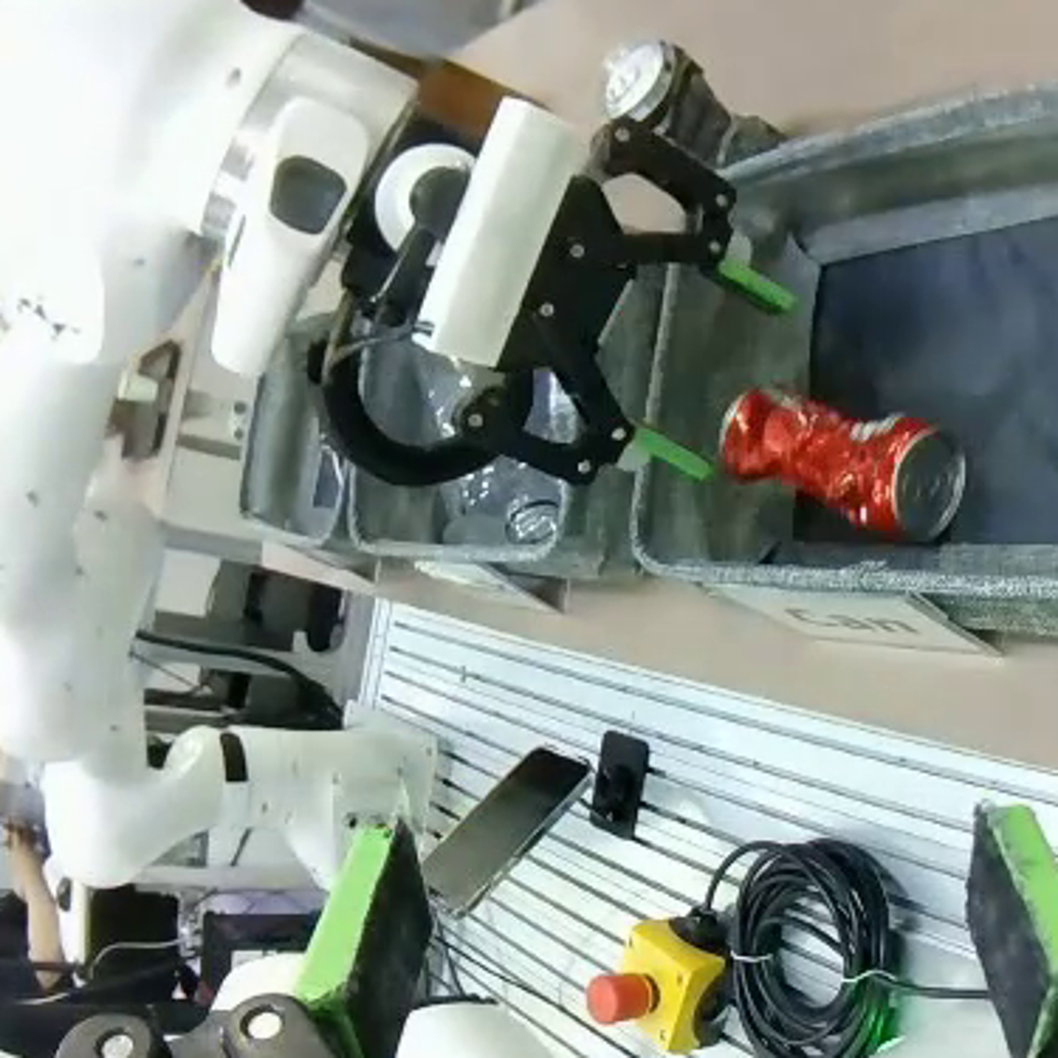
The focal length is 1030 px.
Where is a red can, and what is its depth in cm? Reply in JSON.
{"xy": [844, 458], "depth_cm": 45.7}
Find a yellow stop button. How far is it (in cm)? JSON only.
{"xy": [664, 971], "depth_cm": 70.1}
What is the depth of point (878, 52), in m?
0.556
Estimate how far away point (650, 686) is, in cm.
84.4
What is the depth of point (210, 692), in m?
2.589
